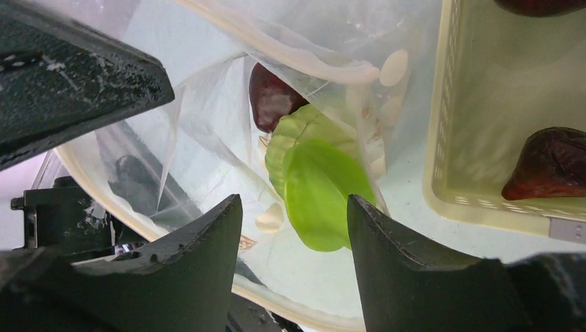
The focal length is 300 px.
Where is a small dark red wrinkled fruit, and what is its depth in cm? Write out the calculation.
Position in the image: (548, 176)
Edge pixels: (543, 129), (543, 197)
Size in the image = 197 - 129 = 68 px
True size ≈ 4.7 cm
Distance from the camera = focal length · true size / size in the image = 300 · 4.7 / 68 = 20.7 cm
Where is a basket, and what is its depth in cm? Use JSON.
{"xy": [509, 86], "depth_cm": 23.8}
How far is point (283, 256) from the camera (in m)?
0.325
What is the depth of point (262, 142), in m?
0.339
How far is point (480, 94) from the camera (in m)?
0.248
